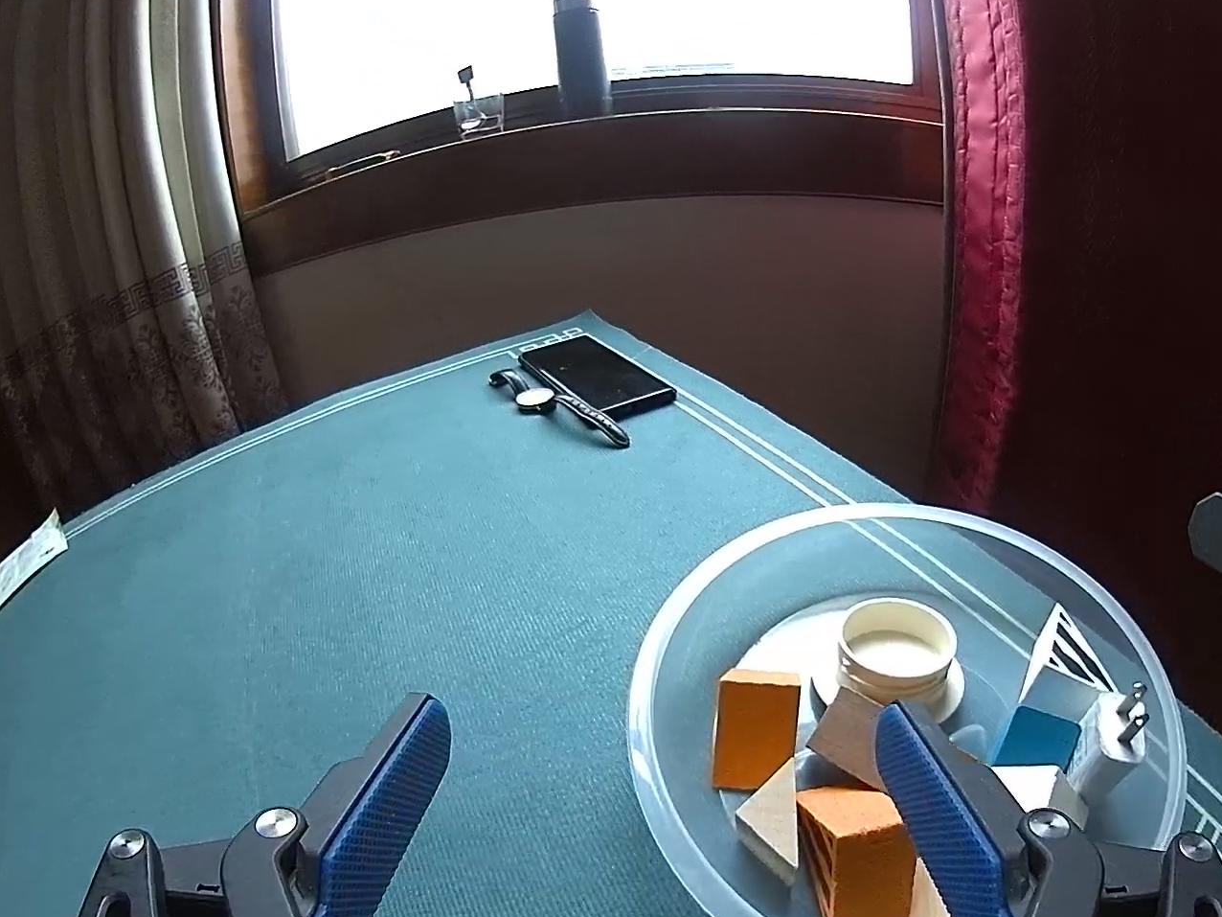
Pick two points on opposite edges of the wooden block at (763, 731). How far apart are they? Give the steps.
Real span ≈ 2.9 cm
Edge pixels: (715, 727), (795, 734)
Span in pixels = √((795 - 715)² + (734 - 727)²) = 80 px
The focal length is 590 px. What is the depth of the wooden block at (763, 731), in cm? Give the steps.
Depth = focal length · real span / span in pixels = 590 · 2.9 / 80 = 21.4 cm
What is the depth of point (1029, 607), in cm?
25.0
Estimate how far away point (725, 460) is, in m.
0.380
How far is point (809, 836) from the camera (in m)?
0.172
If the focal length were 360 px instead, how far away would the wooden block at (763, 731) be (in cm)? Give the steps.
Depth = focal length · real span / span in pixels = 360 · 2.9 / 80 = 13.1 cm
